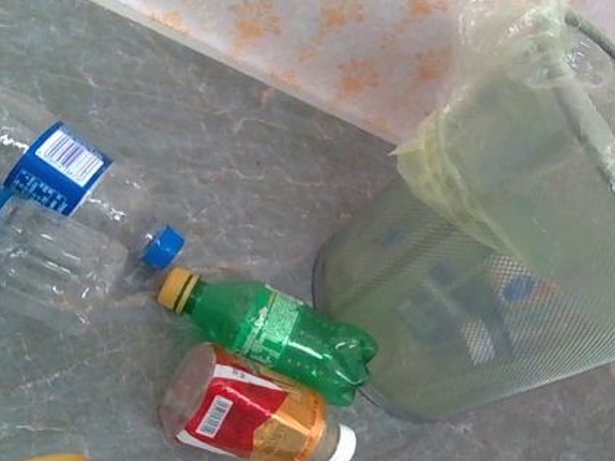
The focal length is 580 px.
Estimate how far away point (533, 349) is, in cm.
40.5
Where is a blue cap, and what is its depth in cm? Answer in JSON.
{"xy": [169, 243], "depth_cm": 40.4}
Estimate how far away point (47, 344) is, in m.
0.35
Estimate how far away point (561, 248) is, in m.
0.33
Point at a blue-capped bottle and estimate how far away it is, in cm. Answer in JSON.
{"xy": [2, 133], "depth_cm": 34.5}
